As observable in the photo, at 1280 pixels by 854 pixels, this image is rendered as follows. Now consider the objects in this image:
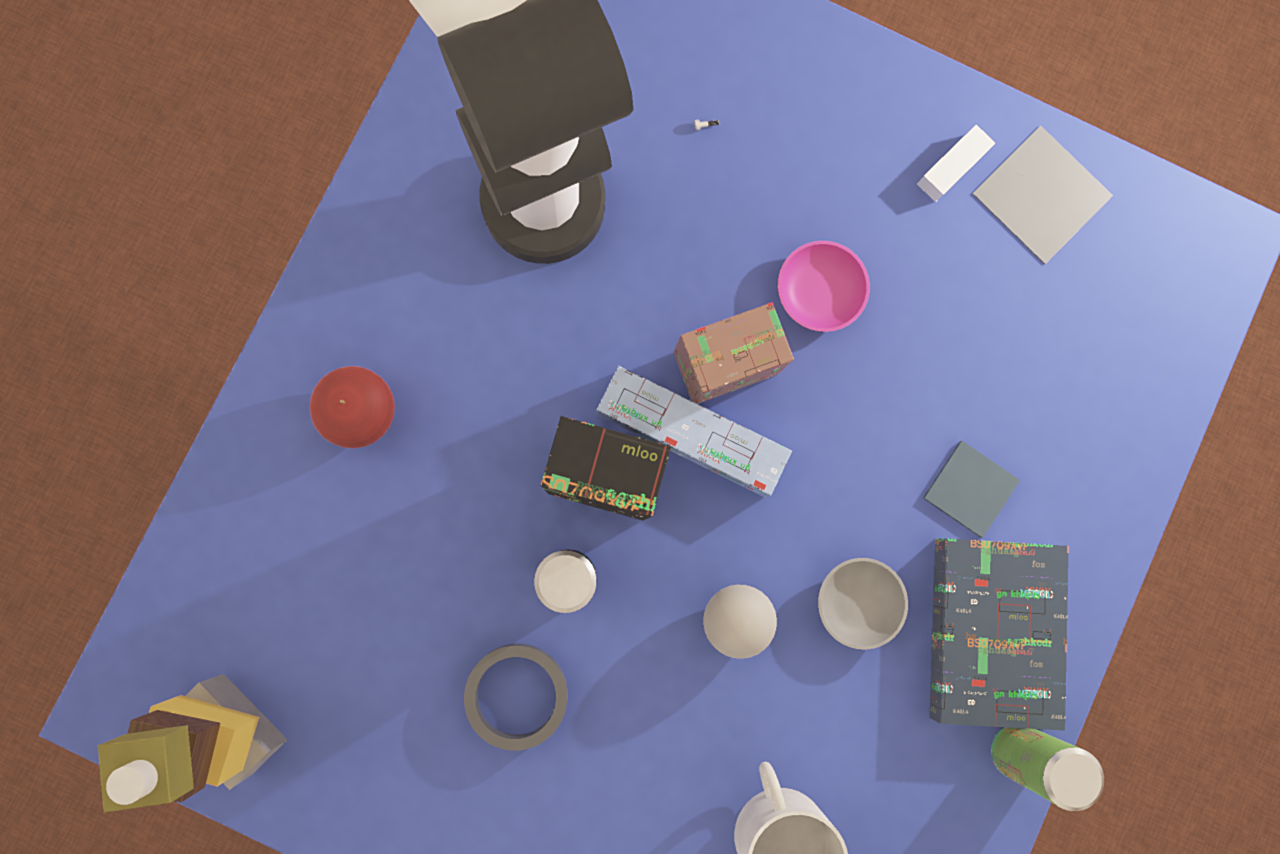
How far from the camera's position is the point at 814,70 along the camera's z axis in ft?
3.736

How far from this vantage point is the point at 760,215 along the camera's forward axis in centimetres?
112.1

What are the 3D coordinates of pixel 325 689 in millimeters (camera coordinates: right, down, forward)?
(-301, 251, 1055)

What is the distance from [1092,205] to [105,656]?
1.076 meters

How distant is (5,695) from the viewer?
1.921 meters

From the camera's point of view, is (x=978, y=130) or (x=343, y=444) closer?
(x=343, y=444)

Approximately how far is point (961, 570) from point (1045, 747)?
17.5cm

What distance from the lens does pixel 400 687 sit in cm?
105.8

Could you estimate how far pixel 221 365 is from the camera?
6.544 ft

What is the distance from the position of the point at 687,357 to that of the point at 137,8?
1.600 meters

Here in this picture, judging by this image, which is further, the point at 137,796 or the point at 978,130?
the point at 978,130

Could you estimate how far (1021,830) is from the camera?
3.505 ft

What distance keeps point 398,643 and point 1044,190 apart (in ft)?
2.605

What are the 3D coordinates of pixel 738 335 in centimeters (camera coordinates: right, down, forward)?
(9.0, -8.4, 101.0)

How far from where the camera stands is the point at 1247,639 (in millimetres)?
2020

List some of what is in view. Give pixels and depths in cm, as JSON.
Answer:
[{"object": "can", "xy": [565, 581], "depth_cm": 94.2}, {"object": "tile", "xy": [971, 489], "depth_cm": 109.3}]

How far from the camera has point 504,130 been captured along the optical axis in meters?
0.711

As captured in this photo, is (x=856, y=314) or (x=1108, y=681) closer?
(x=856, y=314)
